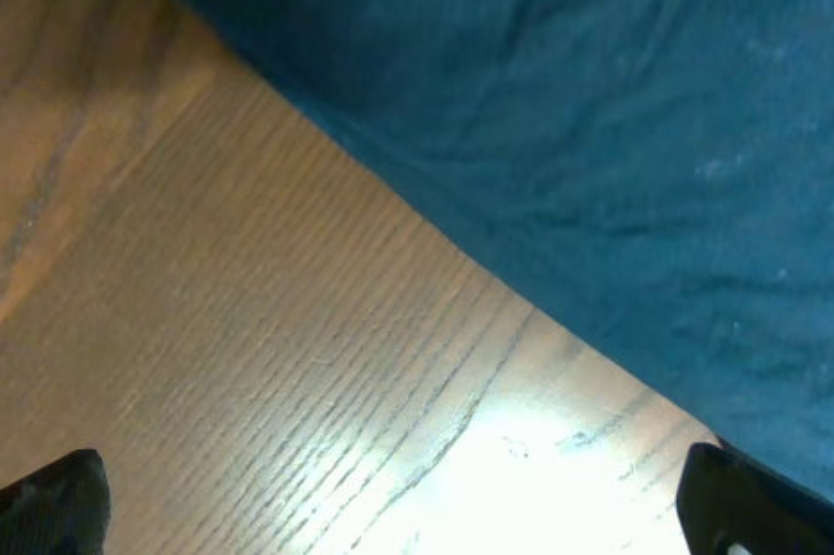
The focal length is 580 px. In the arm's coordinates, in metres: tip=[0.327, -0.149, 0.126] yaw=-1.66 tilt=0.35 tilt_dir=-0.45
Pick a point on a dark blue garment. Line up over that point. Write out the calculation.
Dark blue garment: at (666, 129)
Going straight down, the gripper lands at: (347, 335)
Gap right in the image ≈ 0.114 m
Gap up in the image ≈ 0.079 m
Image right, in the arm's axes = (cos(yaw), sin(yaw)) = (cos(-1.66), sin(-1.66)) = (-0.089, -0.996)
Image up, in the arm's axes = (-sin(yaw), cos(yaw)) = (0.996, -0.089)
Move = gap right × image right + gap up × image up = 0.114 × (-0.089, -0.996) + 0.079 × (0.996, -0.089) = (0.069, -0.121) m
New position = tip + move = (0.327, -0.149) + (0.069, -0.121) = (0.396, -0.270) m
Distance to move = √(0.069² + (-0.121)²) = 0.139 m
Lined up before moving (within 0.02 m)? 0.139 ≥ 0.02, so no
